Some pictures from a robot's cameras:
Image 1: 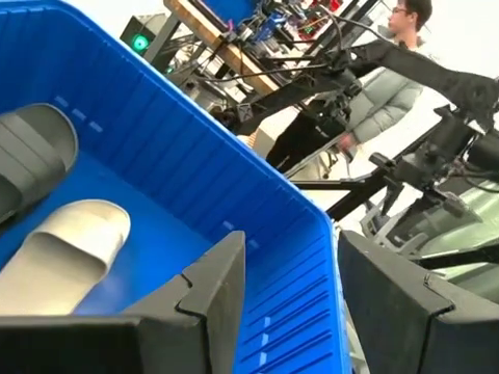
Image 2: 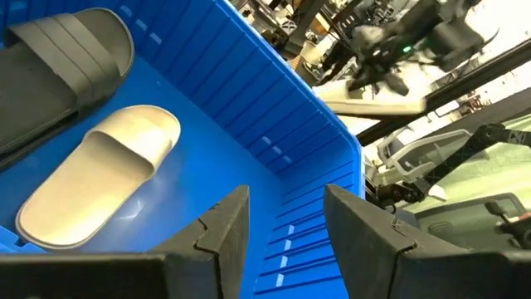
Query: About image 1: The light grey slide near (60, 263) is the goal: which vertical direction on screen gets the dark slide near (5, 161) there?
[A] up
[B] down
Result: [B]
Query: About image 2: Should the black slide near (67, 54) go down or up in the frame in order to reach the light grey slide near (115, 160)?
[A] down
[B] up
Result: [A]
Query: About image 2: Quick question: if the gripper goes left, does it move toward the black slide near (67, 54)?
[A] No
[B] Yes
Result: [B]
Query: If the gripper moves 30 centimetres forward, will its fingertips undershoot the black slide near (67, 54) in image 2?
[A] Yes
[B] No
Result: [B]
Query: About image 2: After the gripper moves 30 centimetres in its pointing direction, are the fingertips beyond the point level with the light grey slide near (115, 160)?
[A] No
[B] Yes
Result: [B]
